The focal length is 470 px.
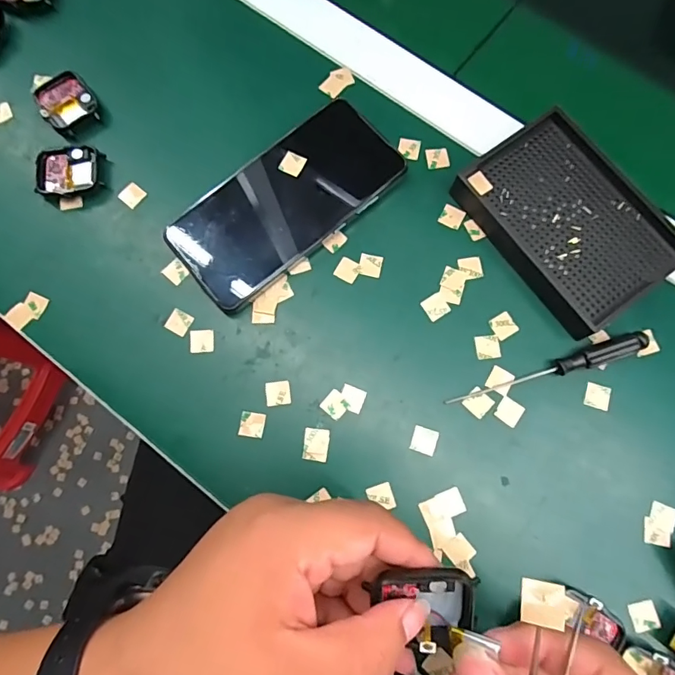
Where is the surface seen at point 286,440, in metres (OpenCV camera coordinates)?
(-0.032, 0.066, 0.301)

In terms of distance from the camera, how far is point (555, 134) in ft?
1.077

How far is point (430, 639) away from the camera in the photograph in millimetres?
205

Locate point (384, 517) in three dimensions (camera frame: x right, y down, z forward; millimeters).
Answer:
(19, 75, 196)

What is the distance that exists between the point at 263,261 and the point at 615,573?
0.290 m

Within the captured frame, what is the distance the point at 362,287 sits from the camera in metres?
0.324

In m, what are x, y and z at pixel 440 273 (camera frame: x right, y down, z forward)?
(0.071, -0.044, 0.324)

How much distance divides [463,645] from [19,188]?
0.390 meters

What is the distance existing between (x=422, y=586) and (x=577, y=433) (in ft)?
0.527

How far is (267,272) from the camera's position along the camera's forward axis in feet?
1.049

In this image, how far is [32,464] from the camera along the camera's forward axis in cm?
99.4

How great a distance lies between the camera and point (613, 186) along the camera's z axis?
322 millimetres

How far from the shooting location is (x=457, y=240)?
33.0 centimetres

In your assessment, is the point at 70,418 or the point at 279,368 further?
the point at 70,418

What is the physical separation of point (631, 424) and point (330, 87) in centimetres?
31.9

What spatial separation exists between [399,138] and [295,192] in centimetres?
9.1

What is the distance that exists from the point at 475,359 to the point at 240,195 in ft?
0.636

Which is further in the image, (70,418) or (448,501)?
(70,418)

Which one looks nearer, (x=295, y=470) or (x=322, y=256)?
(x=295, y=470)

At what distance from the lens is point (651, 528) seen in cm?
28.8

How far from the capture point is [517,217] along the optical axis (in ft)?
1.046
